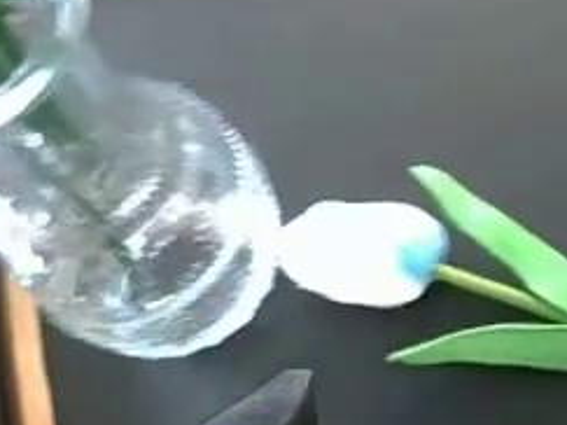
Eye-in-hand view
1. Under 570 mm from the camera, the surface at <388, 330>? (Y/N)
Y
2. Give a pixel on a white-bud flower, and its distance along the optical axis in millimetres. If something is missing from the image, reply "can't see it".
<365, 253>, 227 mm
